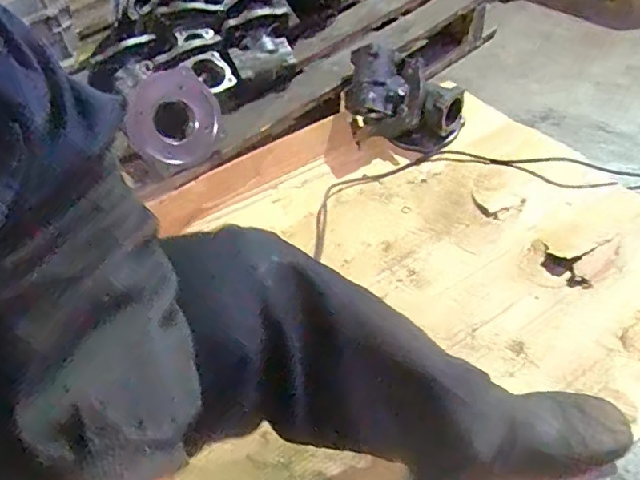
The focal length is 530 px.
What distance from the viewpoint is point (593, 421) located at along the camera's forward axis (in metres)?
0.610

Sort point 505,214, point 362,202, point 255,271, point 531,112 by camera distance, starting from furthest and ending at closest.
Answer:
point 531,112
point 362,202
point 505,214
point 255,271

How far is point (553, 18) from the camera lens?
127.6 cm

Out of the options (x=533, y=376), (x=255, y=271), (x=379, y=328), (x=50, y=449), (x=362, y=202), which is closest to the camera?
(x=50, y=449)

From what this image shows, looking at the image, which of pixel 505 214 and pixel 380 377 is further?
pixel 505 214

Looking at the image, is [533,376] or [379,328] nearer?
[379,328]

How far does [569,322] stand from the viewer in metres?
0.759

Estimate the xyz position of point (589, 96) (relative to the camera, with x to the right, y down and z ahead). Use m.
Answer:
(0.558, -0.296, 1.091)

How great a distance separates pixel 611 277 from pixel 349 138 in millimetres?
557

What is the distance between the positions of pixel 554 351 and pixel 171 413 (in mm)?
614

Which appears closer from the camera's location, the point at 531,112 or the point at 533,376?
the point at 533,376

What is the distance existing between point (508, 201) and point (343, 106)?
38.3 cm

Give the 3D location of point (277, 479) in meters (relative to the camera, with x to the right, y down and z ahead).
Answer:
(-0.054, 0.308, 0.681)

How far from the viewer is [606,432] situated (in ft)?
1.972

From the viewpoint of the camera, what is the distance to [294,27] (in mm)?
1141

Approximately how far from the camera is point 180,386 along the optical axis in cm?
29.3

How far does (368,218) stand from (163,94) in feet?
1.378

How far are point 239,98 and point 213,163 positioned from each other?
0.589ft

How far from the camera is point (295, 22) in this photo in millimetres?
1132

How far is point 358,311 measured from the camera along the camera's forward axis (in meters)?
0.408

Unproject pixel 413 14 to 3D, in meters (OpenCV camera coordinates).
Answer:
(0.200, -0.479, 1.141)

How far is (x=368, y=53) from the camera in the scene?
1032mm

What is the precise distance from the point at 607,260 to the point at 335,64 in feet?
2.050
